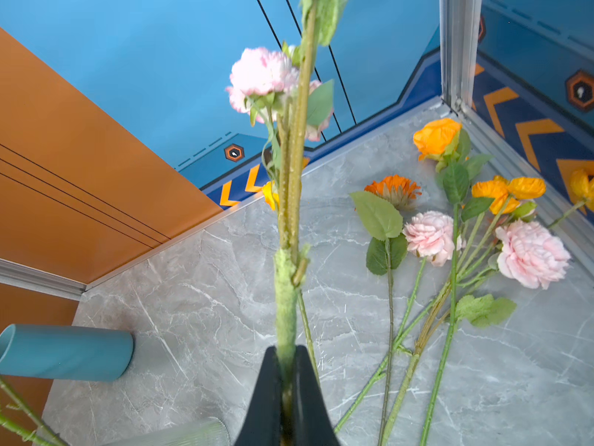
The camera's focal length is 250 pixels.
Q: Between the spot at (163, 38) and the stem at (285, 294), which is at greater depth?
A: the spot at (163, 38)
Q: Between the spot at (229, 156) and the spot at (560, 398), which is at greater depth?
A: the spot at (229, 156)
Q: Between the spot at (211, 204) and the spot at (503, 294), which is at greater depth?
A: the spot at (211, 204)
